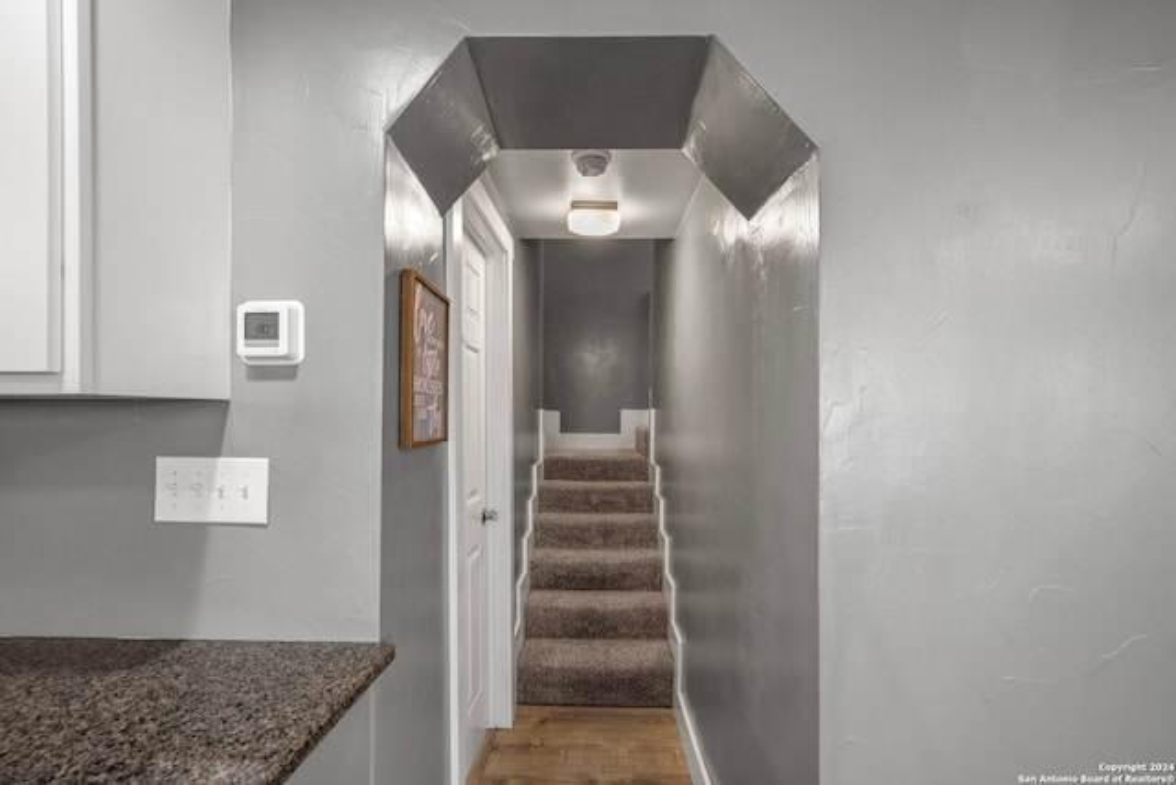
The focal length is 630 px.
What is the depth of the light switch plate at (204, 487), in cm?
116.8
